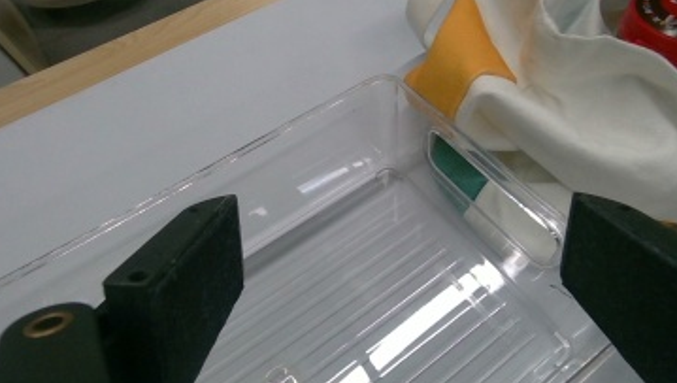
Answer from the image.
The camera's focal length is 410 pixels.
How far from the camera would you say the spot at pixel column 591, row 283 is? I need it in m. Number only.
0.084
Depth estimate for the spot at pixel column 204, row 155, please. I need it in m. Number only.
0.300
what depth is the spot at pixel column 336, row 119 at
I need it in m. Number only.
0.304
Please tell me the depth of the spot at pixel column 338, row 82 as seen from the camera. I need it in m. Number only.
0.328
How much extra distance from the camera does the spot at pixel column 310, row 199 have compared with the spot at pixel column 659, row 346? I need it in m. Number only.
0.199
